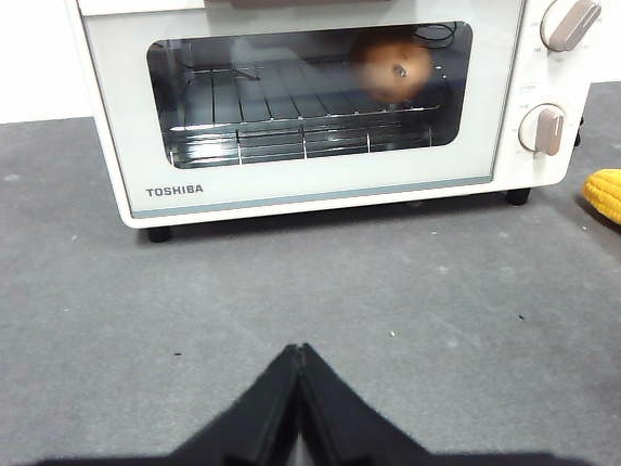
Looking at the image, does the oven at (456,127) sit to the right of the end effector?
Yes.
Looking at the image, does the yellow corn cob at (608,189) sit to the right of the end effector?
Yes.
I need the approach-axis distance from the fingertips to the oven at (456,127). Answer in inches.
11.2
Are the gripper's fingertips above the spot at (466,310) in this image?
No.
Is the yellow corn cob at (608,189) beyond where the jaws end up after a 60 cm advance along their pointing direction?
No.
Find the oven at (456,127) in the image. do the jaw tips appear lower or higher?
Lower.
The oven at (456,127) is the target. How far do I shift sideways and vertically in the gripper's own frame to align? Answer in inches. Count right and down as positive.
(4.7, -1.4)
